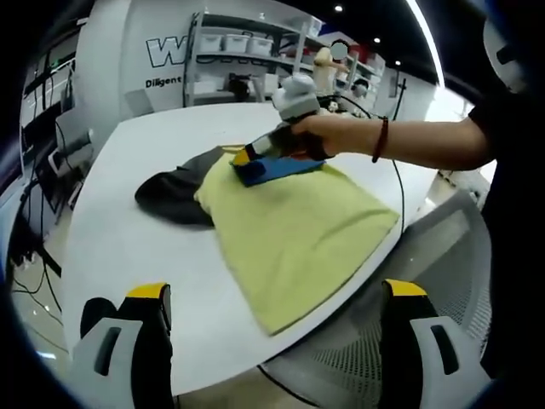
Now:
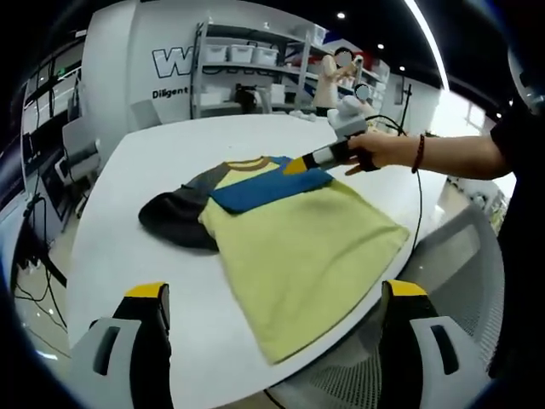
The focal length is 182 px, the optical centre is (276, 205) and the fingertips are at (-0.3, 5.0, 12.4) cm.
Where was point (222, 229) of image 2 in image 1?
[217, 206]
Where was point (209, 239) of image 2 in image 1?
[204, 215]
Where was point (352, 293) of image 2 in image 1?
[343, 269]
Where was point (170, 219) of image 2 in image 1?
[167, 197]
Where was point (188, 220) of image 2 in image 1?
[184, 198]
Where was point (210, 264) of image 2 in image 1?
[206, 239]
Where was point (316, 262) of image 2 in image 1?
[307, 239]
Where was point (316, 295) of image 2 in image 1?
[308, 268]
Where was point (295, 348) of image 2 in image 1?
[291, 319]
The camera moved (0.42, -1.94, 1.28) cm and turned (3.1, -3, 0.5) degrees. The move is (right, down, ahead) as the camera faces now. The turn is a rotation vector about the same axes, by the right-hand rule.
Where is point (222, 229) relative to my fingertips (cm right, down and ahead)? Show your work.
Same point in image 1: (217, 206)
Lens distortion: small
Without the rotation = (217, 206) rotated by (-3.1, 3, -0.5) degrees = (227, 216)
Disparity in y = 216 - 229 = -13 px
Pixels from centre = 216 - 205 = 11 px
Depth = (focal length * move down - pixels from centre * move ahead) / disparity = (182 * (-1.94) - 11 * 1.28) / (-13) = (-353.08 - 14.08) / (-13) = -367.16 / (-13) = 28.2 cm
Right of the camera: about -8.8 cm
Down from the camera: about 3.9 cm
From the fingertips = (right, down, depth) - fingertips = (-8.8, 3.9, 28.2) - (-0.3, 5.0, 12.4) = (-8.5, -1.1, 15.8) cm
Between the fingers? no
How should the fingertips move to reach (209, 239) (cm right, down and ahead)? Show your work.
Same point in image 1: (204, 215)
Lens distortion: small
Without the rotation = (204, 215) rotated by (-3.1, 3, -0.5) degrees = (215, 225)
Disparity in y = 225 - 239 = -14 px
Pixels from centre = 225 - 205 = 20 px
Depth = (focal length * move down - pixels from centre * move ahead) / disparity = (182 * (-1.94) - 20 * 1.28) / (-14) = (-353.08 - 25.6) / (-14) = -378.68 / (-14) = 27.0 cm
Right of the camera: about -10.7 cm
Down from the camera: about 5.4 cm
From the fingertips = (right, down, depth) - fingertips = (-10.7, 5.4, 27.0) - (-0.3, 5.0, 12.4) = (-10.4, 0.4, 14.6) cm
Between the fingers? no
